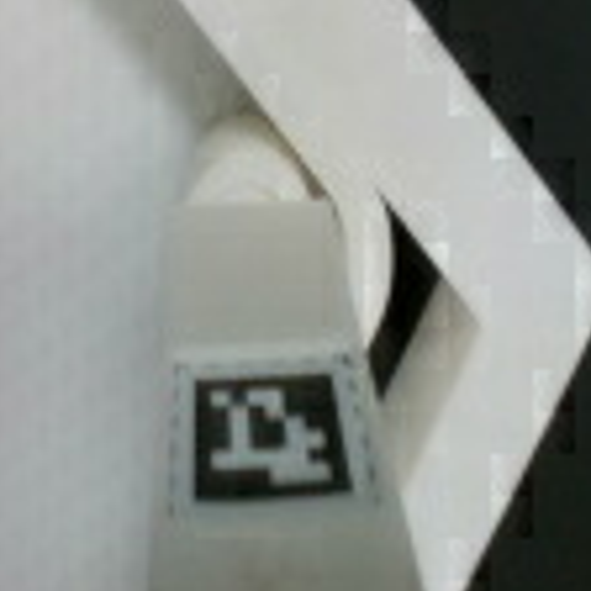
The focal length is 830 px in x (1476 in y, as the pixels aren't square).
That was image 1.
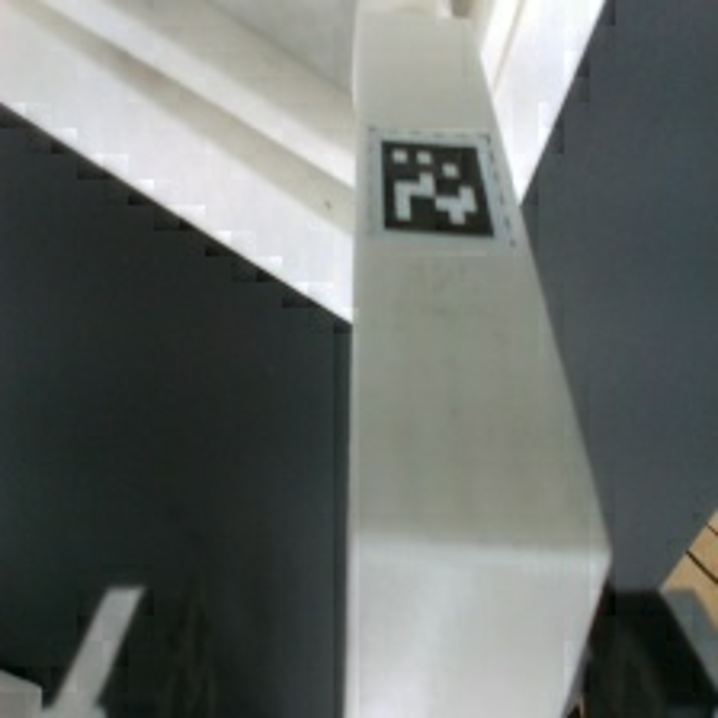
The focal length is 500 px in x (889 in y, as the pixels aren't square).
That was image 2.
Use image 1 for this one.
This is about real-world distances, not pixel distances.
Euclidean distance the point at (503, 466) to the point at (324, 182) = 55 millimetres
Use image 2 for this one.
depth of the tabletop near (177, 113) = 161 millimetres
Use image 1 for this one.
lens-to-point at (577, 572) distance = 224 millimetres
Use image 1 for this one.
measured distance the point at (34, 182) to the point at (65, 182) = 7 millimetres
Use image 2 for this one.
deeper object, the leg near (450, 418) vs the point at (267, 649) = the point at (267, 649)
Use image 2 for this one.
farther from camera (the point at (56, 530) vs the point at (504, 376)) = the point at (56, 530)
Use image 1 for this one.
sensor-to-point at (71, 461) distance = 206 millimetres
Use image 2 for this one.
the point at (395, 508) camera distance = 60 millimetres
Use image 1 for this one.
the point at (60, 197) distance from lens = 195 millimetres
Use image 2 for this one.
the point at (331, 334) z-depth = 225 millimetres
